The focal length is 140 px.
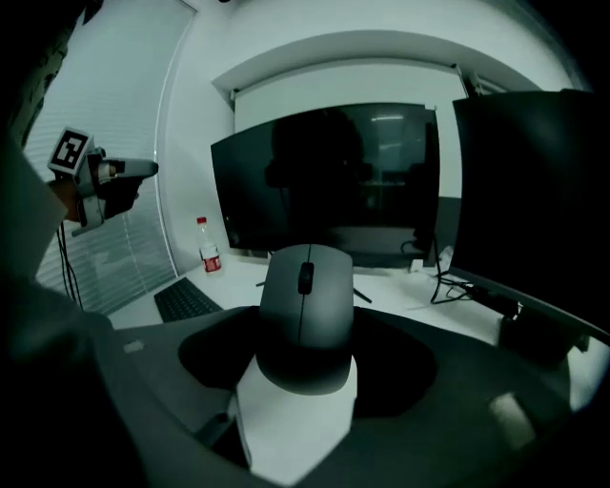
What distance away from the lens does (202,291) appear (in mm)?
380

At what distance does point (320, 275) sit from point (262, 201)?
0.34 meters

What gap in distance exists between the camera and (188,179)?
1.721 ft

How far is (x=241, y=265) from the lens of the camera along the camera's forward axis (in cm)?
56.0

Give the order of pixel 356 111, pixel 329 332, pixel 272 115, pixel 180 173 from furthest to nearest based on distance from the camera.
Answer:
1. pixel 272 115
2. pixel 180 173
3. pixel 356 111
4. pixel 329 332

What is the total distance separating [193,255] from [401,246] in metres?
0.81

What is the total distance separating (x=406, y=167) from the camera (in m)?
0.24

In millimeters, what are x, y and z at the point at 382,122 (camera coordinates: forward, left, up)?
(223, -157, 240)

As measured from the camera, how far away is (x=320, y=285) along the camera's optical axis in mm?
96

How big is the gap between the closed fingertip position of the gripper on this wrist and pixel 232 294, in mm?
351

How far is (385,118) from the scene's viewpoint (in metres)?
0.22

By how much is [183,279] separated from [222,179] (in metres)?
0.37

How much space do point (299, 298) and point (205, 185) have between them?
0.79 m

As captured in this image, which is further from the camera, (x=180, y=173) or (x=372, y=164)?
(x=180, y=173)

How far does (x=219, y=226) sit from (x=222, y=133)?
547mm

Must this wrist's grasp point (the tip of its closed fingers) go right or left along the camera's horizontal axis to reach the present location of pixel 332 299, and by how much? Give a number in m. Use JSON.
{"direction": "right", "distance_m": 0.026}

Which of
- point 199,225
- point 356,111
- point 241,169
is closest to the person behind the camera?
point 356,111

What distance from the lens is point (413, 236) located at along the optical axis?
28.5 centimetres

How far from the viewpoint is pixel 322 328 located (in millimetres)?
85

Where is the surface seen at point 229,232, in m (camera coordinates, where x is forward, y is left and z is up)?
(0.471, 0.267, 0.029)

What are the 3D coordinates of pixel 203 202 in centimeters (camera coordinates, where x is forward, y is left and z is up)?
(61.9, 50.7, 18.8)

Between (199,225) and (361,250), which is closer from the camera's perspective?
(361,250)

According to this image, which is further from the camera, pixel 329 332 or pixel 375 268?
pixel 375 268

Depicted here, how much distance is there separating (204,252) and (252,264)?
7.70 inches

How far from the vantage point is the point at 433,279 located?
1.153 feet

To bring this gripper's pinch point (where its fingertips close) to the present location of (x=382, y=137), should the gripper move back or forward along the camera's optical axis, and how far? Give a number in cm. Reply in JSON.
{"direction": "forward", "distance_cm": 12.8}

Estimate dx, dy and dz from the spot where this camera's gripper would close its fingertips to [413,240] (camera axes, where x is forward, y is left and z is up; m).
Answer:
(0.181, -0.256, 0.052)
